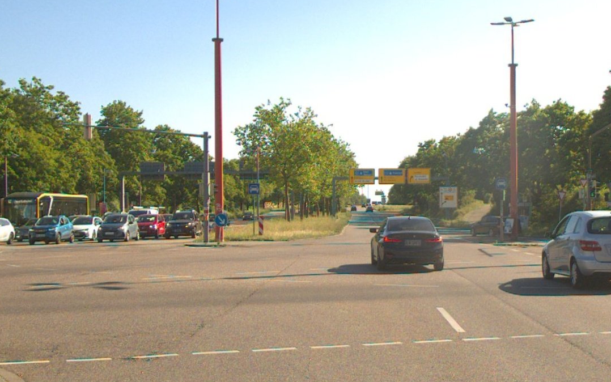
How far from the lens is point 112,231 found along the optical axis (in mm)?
50915

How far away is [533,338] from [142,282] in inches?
436

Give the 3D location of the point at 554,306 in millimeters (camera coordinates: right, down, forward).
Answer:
(4264, 1888, 15410)

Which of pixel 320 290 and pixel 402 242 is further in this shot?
pixel 402 242

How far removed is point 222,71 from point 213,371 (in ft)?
132

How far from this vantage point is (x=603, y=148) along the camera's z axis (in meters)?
63.8

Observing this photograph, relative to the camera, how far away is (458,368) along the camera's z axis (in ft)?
30.7

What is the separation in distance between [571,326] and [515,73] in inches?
1715

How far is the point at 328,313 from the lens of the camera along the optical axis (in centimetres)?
1429

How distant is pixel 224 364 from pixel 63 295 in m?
8.81

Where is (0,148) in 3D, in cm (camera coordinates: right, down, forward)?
(-2178, -287, 6705)

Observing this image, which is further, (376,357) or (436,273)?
(436,273)

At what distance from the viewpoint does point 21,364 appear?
9.77m

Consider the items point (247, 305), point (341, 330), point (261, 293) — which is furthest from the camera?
point (261, 293)

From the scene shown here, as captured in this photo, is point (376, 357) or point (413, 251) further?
point (413, 251)

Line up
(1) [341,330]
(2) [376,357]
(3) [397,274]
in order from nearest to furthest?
(2) [376,357] → (1) [341,330] → (3) [397,274]

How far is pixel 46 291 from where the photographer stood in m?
18.2

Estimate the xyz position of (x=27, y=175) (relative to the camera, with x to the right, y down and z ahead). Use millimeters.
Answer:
(-22480, -1193, 75705)

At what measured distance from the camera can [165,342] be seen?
1134 cm

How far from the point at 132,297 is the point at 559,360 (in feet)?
30.8

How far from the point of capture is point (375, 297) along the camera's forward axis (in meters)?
16.9

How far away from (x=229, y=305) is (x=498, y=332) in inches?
198

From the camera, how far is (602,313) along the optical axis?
562 inches
